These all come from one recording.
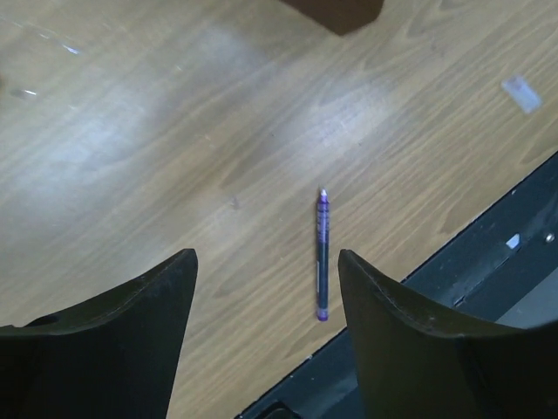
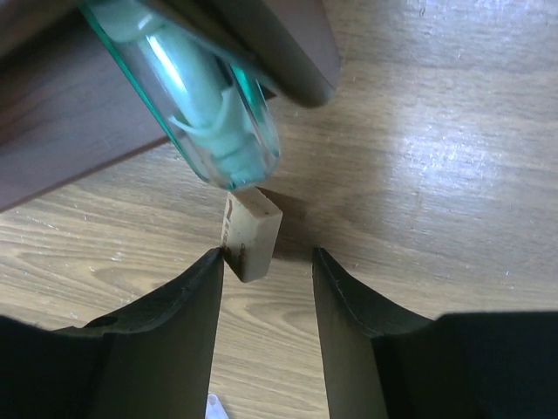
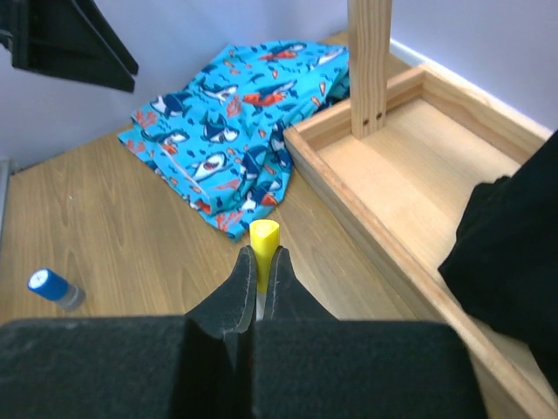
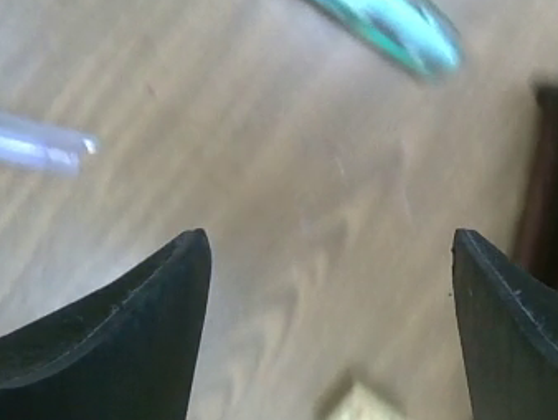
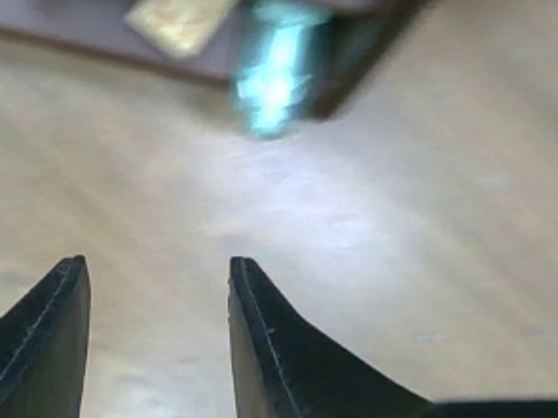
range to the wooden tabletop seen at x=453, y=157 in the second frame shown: 4.7 in
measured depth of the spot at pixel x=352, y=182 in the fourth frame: 9.3 in
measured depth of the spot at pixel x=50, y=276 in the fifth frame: 5.2 in
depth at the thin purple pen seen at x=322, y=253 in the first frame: 11.5 in
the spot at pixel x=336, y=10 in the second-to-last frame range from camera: 8.3 in
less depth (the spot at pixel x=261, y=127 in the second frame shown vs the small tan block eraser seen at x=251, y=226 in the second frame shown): the spot at pixel x=261, y=127 in the second frame shown
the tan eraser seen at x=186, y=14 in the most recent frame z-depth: 8.7 in
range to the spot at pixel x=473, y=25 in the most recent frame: 12.0 in
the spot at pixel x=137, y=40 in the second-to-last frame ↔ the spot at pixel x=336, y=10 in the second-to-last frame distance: 2.6 in
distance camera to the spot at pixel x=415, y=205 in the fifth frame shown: 12.1 in
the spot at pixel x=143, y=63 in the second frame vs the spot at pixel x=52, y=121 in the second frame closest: the spot at pixel x=143, y=63 in the second frame
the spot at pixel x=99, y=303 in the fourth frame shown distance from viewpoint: 4.2 in
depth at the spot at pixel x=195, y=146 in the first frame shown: 9.7 in
